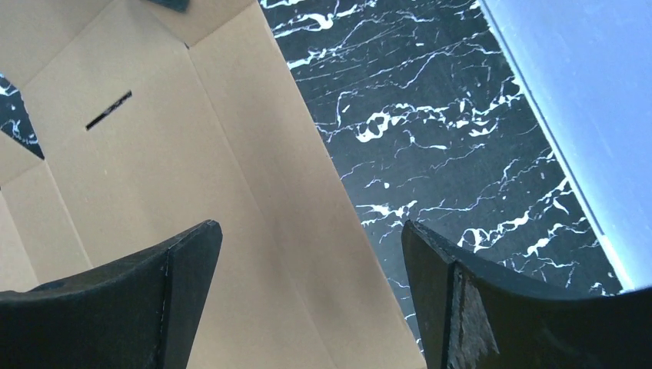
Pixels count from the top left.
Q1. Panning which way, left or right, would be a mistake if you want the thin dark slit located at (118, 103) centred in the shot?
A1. right

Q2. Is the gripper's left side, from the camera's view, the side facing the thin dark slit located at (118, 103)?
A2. yes

